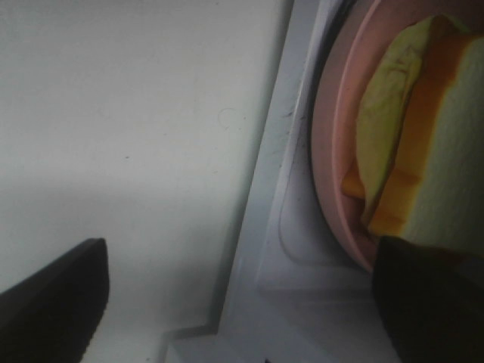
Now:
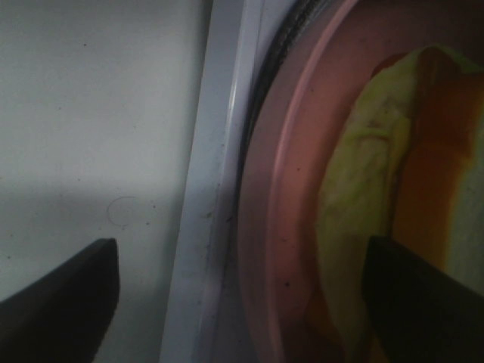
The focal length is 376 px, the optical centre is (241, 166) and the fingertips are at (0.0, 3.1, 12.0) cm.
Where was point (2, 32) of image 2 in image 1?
out of view
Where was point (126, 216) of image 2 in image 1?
[228, 121]
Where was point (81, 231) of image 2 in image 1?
[202, 125]
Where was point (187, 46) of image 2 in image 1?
[276, 3]
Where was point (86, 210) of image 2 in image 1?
[206, 112]
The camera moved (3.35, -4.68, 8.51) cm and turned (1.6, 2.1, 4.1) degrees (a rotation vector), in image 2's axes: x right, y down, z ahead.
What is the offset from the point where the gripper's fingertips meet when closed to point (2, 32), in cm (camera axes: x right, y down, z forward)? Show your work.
In image 1: out of view, so can't triangulate
Depth ≈ 14.8 cm
Right of the camera = (x - centre x) * depth / focal length = (2 - 241) * 14.8 / 376 = -9.4 cm
Down from the camera = (y - centre y) * depth / focal length = (32 - 166) * 14.8 / 376 = -5.3 cm
From the fingertips = (right, down, depth) - fingertips = (-9.4, -5.3, 14.8) - (0.0, 3.1, 12.0) = (-9.4, -8.4, 2.8) cm
If I closed now, would that point be between the fingertips? no
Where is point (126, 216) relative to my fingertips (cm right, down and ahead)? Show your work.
In image 1: (228, 121)
Lens distortion: small
Corrected for the turn = (228, 121) rotated by (-1.6, -2.1, -4.1) degrees = (211, 133)
Parallax in x = 211 - 126 = 85 px
Pixels from centre = 211 - 241 = -30 px
Depth = (focal length * move right - pixels from centre * move ahead) / parallax = (376 * 3.35 - (-30) * 8.51) / 85 = (1259.6 - (-255.3)) / 85 = 1514.9 / 85 = 17.8 cm
Right of the camera = (x - centre x) * depth / focal length = (126 - 241) * 17.8 / 376 = -5.4 cm
Down from the camera = (y - centre y) * depth / focal length = (216 - 166) * 17.8 / 376 = 2.4 cm
From the fingertips = (right, down, depth) - fingertips = (-5.4, 2.4, 17.8) - (0.0, 3.1, 12.0) = (-5.4, -0.7, 5.8) cm
If I closed now, would that point be between the fingertips? no
